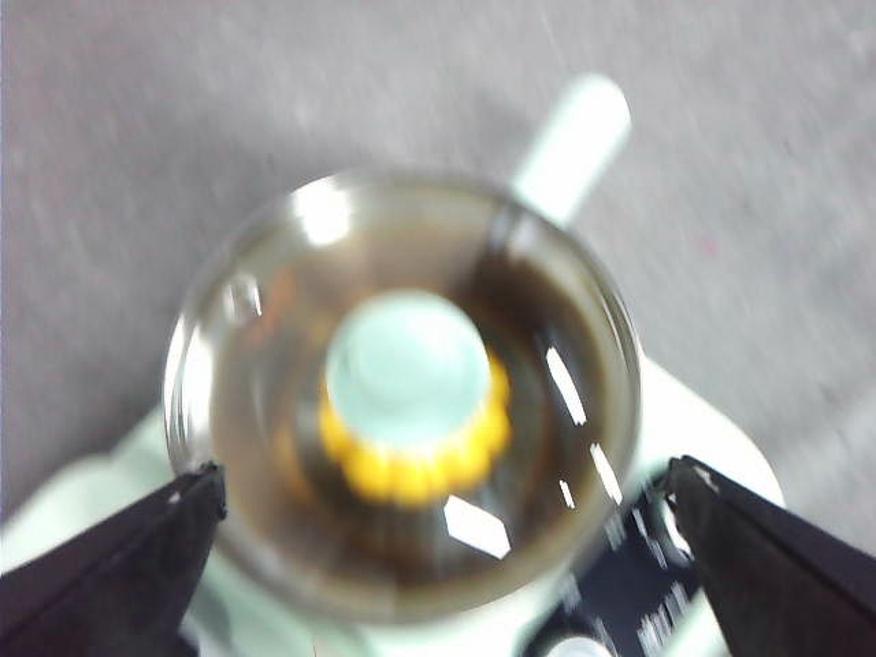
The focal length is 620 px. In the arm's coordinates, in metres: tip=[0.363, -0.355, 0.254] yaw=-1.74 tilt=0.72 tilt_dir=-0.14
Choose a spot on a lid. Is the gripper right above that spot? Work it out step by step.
Lid: pixel (403, 366)
Spot straight below the gripper: (459, 513)
Gap right in the image ≈ -0.015 m
Gap up in the image ≈ 0.034 m
Image right, in the arm's axes = (cos(yaw), sin(yaw)) = (cos(-1.74), sin(-1.74)) = (-0.168, -0.986)
Image up, in the arm's axes = (-sin(yaw), cos(yaw)) = (0.986, -0.168)
Move = gap right × image right + gap up × image up = -0.015 × (-0.168, -0.986) + 0.034 × (0.986, -0.168) = (0.036, 0.009) m
Target = tip + move = (0.363, -0.355) + (0.036, 0.009) = (0.399, -0.346) m
Distance to move = √(0.036² + 0.009²) = 0.037 m
Lined up (within 0.02 m)? 0.037 ≥ 0.02, so no
